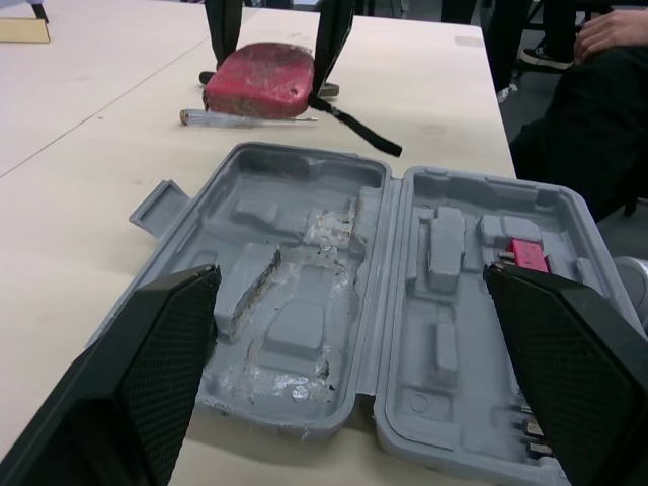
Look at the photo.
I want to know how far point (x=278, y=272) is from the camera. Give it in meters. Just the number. 0.226
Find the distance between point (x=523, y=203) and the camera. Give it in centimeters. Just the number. 27.5
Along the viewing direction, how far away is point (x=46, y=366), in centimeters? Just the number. 19.5
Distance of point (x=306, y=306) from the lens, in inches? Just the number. 8.2
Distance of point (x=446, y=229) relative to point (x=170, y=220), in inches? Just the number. 6.5
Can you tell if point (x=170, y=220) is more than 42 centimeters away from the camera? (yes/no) No
